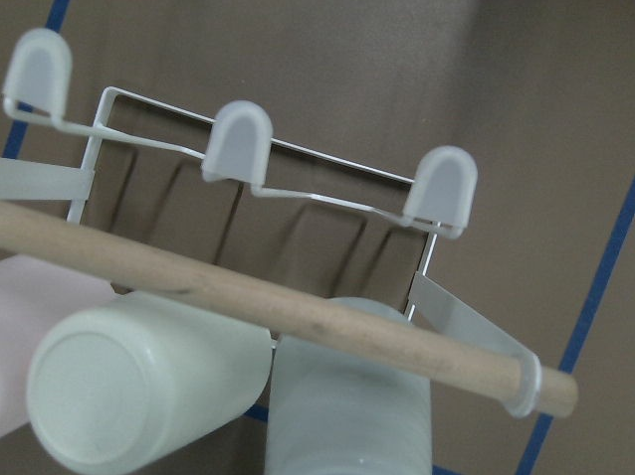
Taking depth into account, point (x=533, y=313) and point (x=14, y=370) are 11.6 inches apart.
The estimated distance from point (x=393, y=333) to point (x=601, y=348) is 9.9 inches.
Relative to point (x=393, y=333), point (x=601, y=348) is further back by 7.0 inches.
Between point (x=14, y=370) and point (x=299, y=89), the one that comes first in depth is point (x=14, y=370).
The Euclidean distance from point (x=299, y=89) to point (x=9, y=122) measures 7.6 inches.
